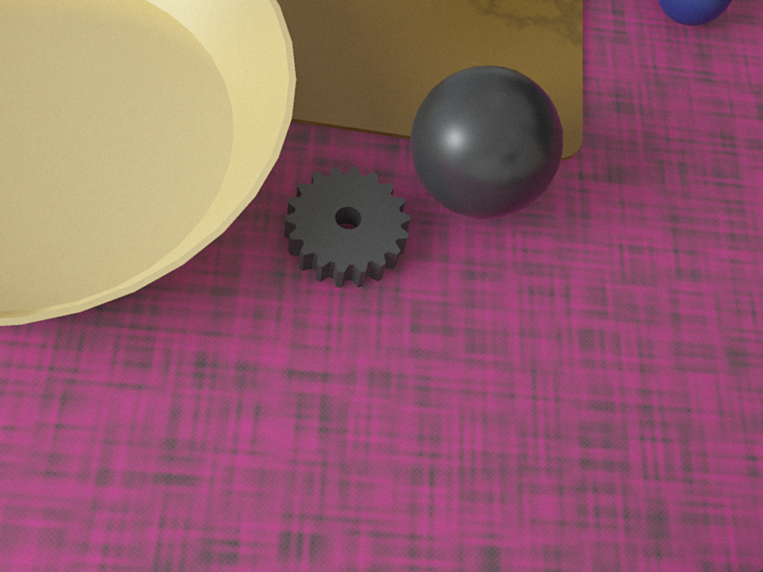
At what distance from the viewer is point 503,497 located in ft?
1.318

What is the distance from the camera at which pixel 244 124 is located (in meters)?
0.455

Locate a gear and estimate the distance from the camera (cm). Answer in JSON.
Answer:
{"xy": [338, 243], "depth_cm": 43.2}

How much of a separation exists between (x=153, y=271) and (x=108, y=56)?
0.142 meters

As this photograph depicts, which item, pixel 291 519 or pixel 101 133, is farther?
pixel 101 133

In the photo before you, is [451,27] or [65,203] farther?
[451,27]

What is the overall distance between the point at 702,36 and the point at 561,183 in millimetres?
132

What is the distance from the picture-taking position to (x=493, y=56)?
1.665ft

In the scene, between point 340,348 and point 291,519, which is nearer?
point 291,519

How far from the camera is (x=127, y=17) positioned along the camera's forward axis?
48.7 cm

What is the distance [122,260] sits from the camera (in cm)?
42.5

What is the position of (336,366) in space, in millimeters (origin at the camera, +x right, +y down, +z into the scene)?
(-19, 34, 420)

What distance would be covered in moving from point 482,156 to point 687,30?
19.5 cm

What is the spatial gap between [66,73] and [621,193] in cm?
26.8

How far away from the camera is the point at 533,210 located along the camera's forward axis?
46.9 centimetres

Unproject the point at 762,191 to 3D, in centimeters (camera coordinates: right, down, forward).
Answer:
(18.7, -4.6, 49.0)

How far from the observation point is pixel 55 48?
0.473m

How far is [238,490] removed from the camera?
1.282 ft
